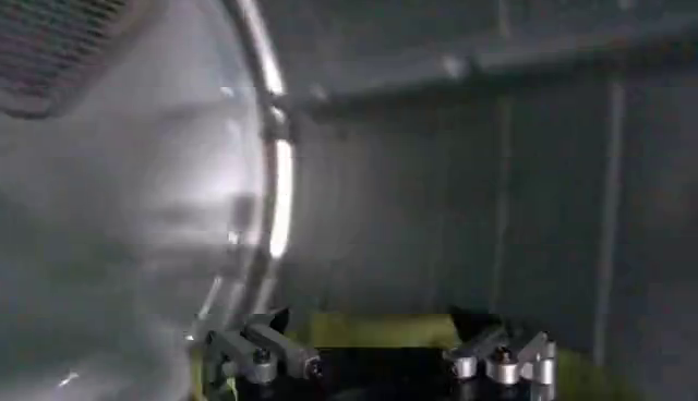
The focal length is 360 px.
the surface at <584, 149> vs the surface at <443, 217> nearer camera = surface at <584, 149>
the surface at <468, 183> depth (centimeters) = 21.9
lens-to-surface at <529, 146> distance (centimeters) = 19.9
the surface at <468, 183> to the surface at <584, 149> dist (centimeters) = 6.2
